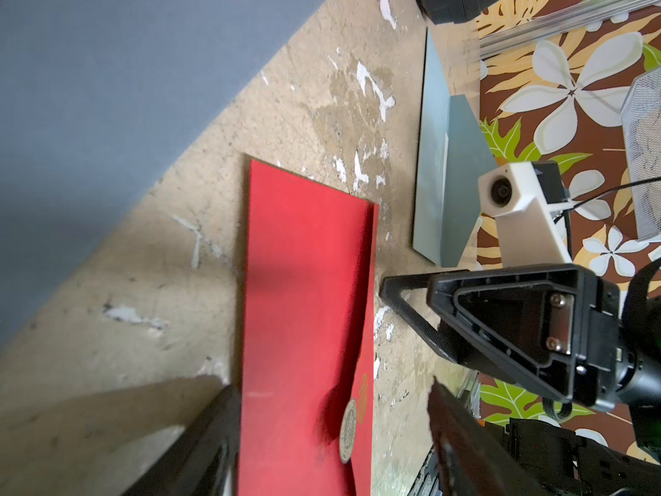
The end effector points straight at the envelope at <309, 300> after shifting 13 millimeters left and 8 millimeters up.
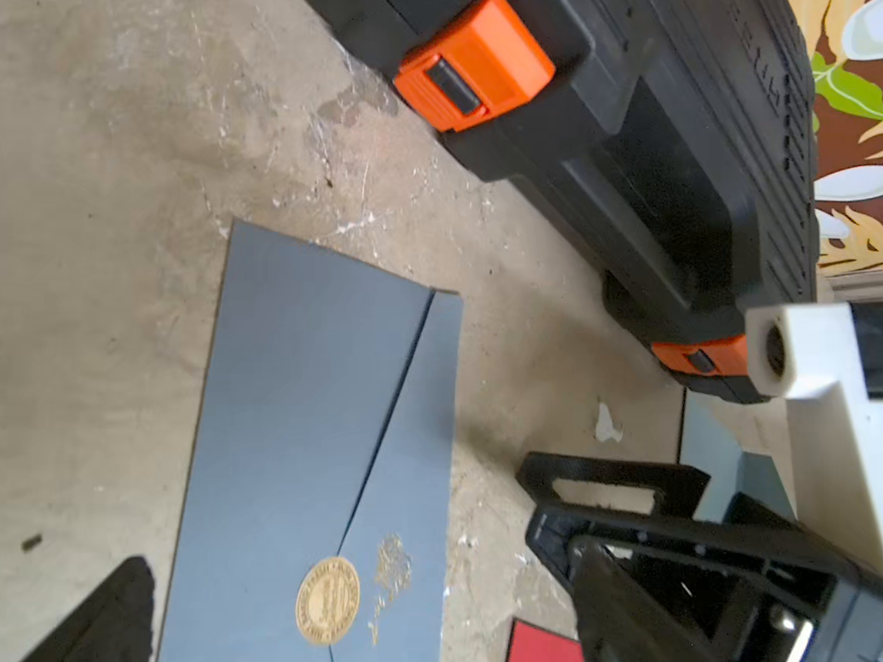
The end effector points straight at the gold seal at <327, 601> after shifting 15 millimeters left and 78 millimeters down.
